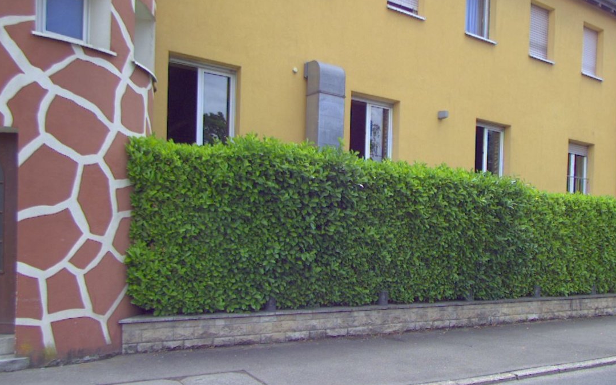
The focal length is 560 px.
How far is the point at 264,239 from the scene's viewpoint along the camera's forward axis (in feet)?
25.4

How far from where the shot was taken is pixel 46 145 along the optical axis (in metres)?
6.18

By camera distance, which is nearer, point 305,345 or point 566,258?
point 305,345

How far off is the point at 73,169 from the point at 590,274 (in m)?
10.7

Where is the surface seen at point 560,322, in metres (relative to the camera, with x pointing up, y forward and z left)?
(-2.36, 10.30, -4.76)

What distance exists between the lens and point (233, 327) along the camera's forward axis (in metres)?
7.51

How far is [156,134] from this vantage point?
7.71m

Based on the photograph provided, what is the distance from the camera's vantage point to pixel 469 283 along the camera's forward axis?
396 inches

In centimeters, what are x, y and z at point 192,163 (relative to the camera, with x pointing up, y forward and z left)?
(34, 737, 148)

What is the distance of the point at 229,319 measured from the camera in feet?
24.5

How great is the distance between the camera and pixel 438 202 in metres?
9.40

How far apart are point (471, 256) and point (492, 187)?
1294mm

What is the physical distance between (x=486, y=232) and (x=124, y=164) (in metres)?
6.43

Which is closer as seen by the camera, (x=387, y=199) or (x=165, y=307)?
(x=165, y=307)

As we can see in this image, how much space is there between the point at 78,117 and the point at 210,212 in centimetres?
192

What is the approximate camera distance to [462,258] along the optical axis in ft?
32.3

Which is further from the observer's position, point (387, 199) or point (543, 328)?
point (543, 328)

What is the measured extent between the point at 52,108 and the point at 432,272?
20.5 ft

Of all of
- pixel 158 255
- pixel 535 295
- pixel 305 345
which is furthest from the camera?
pixel 535 295

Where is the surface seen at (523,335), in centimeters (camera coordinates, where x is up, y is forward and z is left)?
(-224, 892, -353)

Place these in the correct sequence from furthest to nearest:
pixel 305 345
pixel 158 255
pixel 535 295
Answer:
1. pixel 535 295
2. pixel 305 345
3. pixel 158 255

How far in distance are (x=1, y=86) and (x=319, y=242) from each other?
4344 millimetres

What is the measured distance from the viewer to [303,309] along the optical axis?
8075 mm
